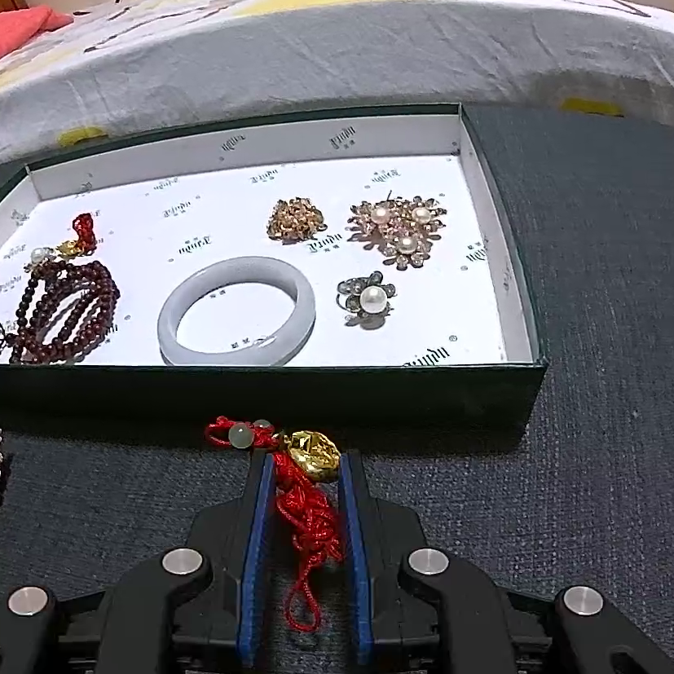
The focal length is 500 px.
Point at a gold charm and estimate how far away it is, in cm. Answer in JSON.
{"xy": [296, 218], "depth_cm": 25.8}
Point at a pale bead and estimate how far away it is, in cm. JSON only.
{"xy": [372, 299], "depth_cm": 19.7}
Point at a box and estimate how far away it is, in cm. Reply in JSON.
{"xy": [182, 200], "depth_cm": 30.5}
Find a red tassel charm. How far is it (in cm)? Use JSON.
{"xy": [305, 457], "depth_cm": 12.3}
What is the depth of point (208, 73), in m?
0.472
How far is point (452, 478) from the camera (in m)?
0.154
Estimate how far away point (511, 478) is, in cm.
14.9
